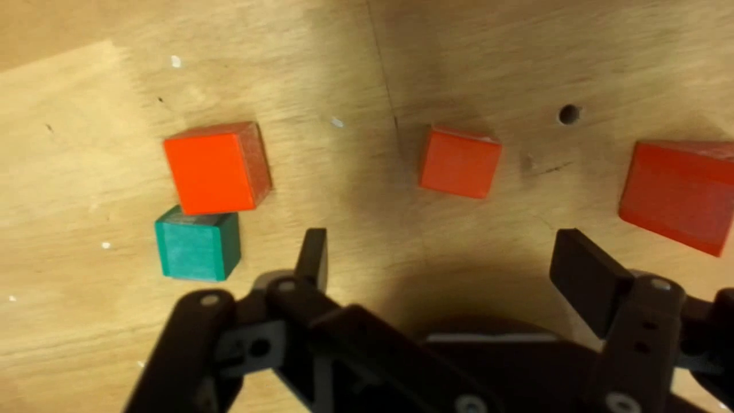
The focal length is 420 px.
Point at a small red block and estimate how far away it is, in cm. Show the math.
Position in the image: (460, 162)
Edge pixels: (422, 154), (495, 169)
Size in pixels = √((495 − 422)² + (169 − 154)²) = 75 px
Actual size ≈ 3.4 cm
Distance = focal length × actual size ÷ size in pixels = 420 × 3.4 ÷ 75 = 19.0 cm
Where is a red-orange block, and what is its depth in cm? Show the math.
Position in the image: (212, 174)
Edge pixels: (173, 179), (267, 160)
Size in pixels = √((267 − 173)² + (179 − 160)²) = 96 px
Actual size ≈ 4.4 cm
Distance = focal length × actual size ÷ size in pixels = 420 × 4.4 ÷ 96 = 19.3 cm
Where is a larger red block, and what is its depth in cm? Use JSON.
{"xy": [679, 195], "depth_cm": 18.3}
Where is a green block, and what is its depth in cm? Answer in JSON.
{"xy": [195, 247], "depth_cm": 21.3}
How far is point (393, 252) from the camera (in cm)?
23.2
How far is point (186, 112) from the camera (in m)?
0.21
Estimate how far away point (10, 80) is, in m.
0.21
